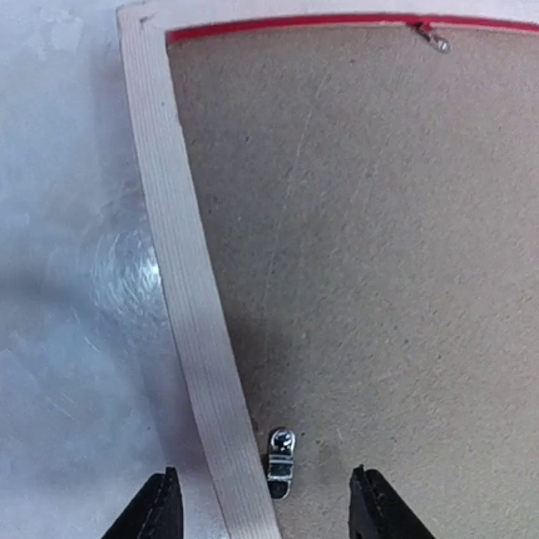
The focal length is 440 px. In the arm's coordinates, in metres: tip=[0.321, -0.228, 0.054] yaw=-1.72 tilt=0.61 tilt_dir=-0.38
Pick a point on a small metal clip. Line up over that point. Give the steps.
Small metal clip: at (281, 440)
Where the gripper would land: (244, 449)
Offset right in the picture ≈ 0.012 m
Offset up in the picture ≈ 0.002 m
Picture right, in the arm's axes = (cos(yaw), sin(yaw)) = (cos(-1.72), sin(-1.72)) = (-0.149, -0.989)
Picture up, in the arm's axes = (-sin(yaw), cos(yaw)) = (0.989, -0.149)
Move = offset right × picture right + offset up × picture up = 0.012 × (-0.149, -0.989) + 0.002 × (0.989, -0.149) = (0.000, -0.012) m
Target = tip + move = (0.321, -0.228) + (0.000, -0.012) = (0.321, -0.240) m
Distance to move = √(0.000² + (-0.012)²) = 0.012 m
Lined up to begin with (within 0.02 m)? 0.012 < 0.02, so yes
